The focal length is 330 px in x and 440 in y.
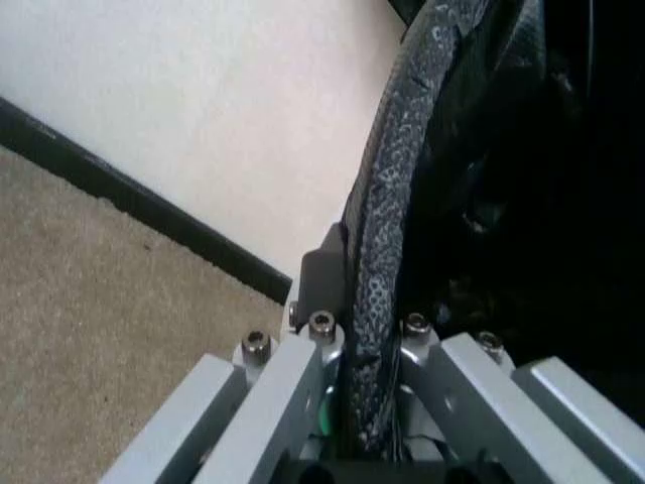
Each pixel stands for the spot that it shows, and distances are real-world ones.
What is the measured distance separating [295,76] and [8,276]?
369 millimetres

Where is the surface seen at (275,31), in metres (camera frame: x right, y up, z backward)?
(-0.054, 0.185, -0.369)

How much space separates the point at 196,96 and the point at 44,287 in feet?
0.805

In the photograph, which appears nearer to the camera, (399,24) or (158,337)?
(399,24)

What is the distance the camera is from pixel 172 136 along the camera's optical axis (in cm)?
43.2

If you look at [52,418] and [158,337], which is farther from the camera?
[158,337]

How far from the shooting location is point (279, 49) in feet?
1.247

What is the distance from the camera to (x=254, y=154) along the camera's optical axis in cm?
45.4

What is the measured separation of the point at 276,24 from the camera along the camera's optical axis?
365 millimetres

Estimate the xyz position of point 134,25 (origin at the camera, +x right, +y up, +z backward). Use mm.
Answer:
(-210, 185, -356)

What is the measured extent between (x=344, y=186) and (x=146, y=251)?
1.000 feet

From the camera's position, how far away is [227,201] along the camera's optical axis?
1.621 feet

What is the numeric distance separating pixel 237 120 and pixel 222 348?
0.254 meters

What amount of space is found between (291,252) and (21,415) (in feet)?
1.196

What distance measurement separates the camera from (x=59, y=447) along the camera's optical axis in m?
0.324

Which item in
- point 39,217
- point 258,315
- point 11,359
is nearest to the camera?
point 11,359

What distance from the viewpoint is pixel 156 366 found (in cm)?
42.1

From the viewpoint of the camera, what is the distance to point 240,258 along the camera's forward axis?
0.553 meters

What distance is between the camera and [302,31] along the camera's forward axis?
37.1 centimetres

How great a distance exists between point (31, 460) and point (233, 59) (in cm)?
37.0

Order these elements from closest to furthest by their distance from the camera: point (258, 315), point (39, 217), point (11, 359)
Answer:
point (11, 359) → point (39, 217) → point (258, 315)

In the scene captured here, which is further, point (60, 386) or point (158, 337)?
point (158, 337)

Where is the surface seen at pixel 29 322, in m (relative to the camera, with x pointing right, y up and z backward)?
(-0.323, -0.061, -0.353)
